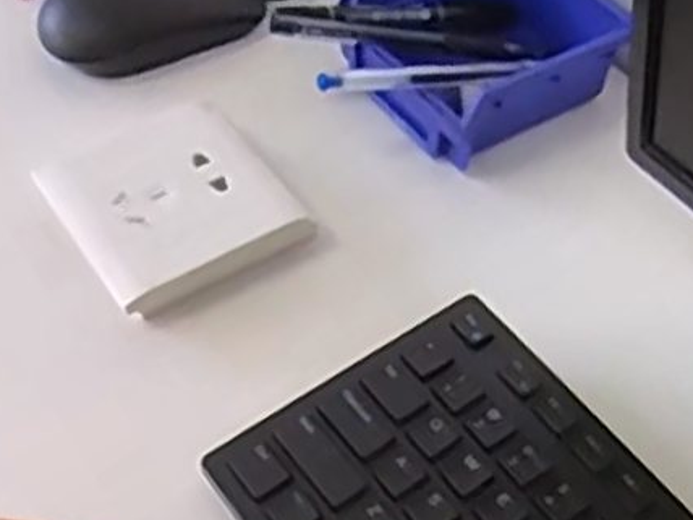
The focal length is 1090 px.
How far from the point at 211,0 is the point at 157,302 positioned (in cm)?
18.4

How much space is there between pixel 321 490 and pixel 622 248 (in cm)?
18.8

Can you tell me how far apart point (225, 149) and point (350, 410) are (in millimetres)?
139

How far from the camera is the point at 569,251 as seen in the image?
1.596 feet

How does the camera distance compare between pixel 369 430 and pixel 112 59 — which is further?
pixel 112 59

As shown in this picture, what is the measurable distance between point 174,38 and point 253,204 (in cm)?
13.3

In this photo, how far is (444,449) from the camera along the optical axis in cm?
38.5

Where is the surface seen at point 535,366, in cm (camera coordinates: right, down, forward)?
(7.2, 4.1, 40.7)

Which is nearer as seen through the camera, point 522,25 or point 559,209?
point 559,209

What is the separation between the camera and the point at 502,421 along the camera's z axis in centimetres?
39.0

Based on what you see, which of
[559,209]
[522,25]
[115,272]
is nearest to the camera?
[115,272]

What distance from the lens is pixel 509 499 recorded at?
14.63 inches

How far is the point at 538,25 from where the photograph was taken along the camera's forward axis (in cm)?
56.9

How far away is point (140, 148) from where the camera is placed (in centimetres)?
48.5

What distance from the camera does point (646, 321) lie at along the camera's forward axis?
0.452 meters

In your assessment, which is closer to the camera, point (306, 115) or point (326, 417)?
point (326, 417)

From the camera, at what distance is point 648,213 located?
1.587 feet

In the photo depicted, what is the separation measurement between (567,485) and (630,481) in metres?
0.022

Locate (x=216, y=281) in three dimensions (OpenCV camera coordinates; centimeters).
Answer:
(-5.4, 0.9, 45.7)

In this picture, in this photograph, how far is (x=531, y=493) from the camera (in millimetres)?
373

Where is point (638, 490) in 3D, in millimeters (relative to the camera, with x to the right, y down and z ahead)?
(102, 80, 369)

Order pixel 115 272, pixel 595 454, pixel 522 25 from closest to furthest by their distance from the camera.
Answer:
pixel 595 454
pixel 115 272
pixel 522 25

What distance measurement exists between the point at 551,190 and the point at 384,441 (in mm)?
174
